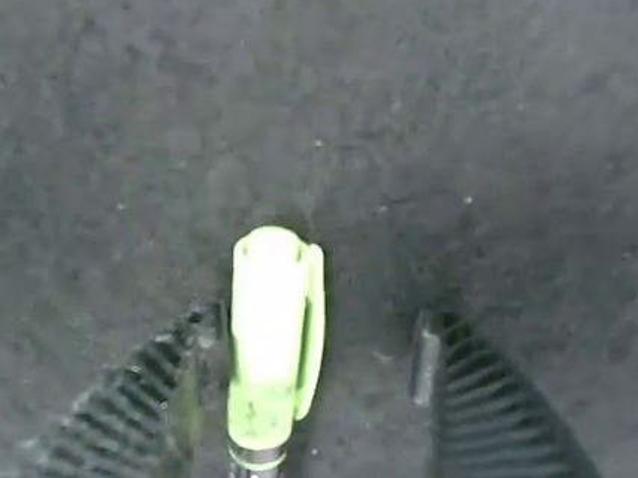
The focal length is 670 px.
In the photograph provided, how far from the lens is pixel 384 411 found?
5.33 inches

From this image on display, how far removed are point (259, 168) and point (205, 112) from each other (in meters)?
0.01

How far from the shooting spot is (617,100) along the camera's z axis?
0.10 meters

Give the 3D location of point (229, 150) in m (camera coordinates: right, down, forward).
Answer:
(-0.015, -0.015, 0.110)

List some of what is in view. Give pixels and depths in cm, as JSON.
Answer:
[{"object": "green pen", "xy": [275, 335], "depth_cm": 12.0}]

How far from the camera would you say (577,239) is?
0.12m

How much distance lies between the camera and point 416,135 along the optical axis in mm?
106

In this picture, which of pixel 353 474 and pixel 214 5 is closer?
pixel 214 5

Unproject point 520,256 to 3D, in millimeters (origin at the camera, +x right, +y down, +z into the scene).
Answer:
(35, 3, 117)

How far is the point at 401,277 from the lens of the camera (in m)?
0.12

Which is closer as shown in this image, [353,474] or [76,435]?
[76,435]

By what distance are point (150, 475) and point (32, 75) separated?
0.217 ft

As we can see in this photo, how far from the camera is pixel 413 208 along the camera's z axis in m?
0.11

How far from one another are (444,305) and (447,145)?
3.0cm

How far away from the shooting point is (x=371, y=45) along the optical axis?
100 mm

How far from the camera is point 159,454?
9.2cm

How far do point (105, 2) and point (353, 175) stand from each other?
0.05m
